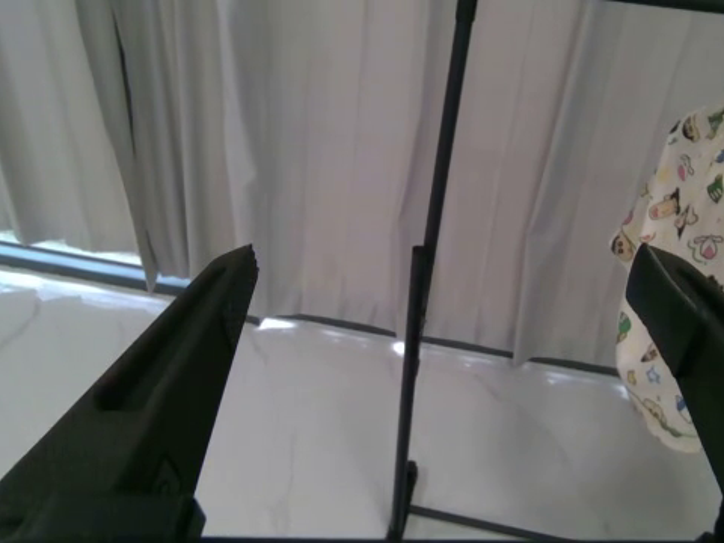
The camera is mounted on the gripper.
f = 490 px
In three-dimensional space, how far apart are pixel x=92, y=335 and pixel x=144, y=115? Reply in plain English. Measured in 3D, the distance from pixel x=92, y=335 to pixel x=144, y=115 is 0.7 metres.
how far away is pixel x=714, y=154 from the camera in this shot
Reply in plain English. In this image, the depth of pixel x=714, y=154 is roughly 0.6 metres.
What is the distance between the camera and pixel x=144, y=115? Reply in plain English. Pixel x=144, y=115 sits 1.5 metres from the camera.
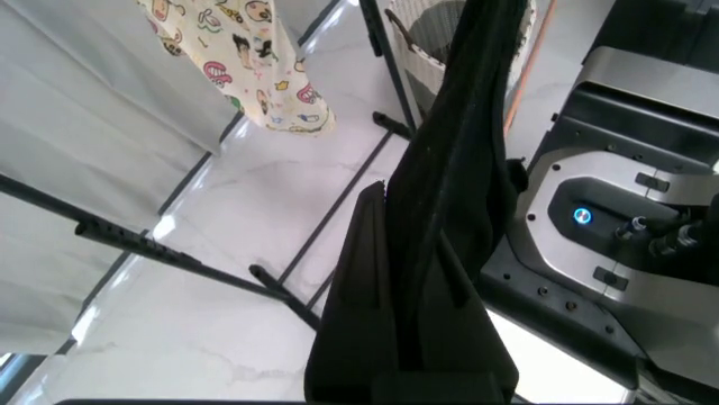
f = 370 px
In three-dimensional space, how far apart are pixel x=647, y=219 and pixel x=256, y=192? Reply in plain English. Measured in 3D, the distance from pixel x=647, y=219 to pixel x=256, y=192 is 1.3 metres.
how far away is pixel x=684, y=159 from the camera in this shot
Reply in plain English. In this image, the depth of pixel x=684, y=159 is roughly 0.4 metres.
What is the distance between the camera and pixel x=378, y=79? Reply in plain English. Pixel x=378, y=79 sits 1.5 metres from the camera.
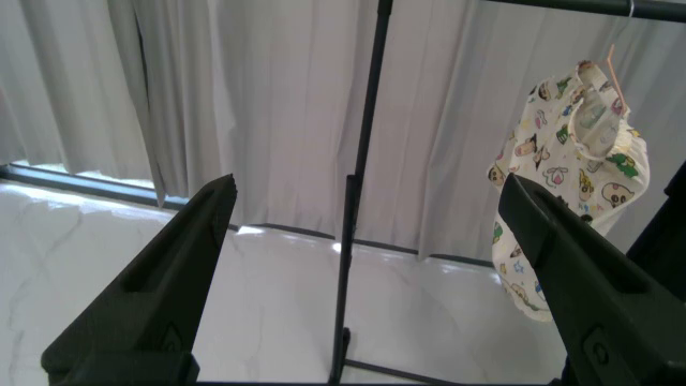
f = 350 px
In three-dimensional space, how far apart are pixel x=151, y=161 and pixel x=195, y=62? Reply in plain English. Measured in 3D, the distance from pixel x=151, y=161 to pixel x=195, y=62 is 0.5 metres.
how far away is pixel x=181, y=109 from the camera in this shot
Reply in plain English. In this image, the depth of pixel x=181, y=109 is roughly 1.5 metres.
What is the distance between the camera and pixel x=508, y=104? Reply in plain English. Pixel x=508, y=104 sits 1.4 metres from the camera.
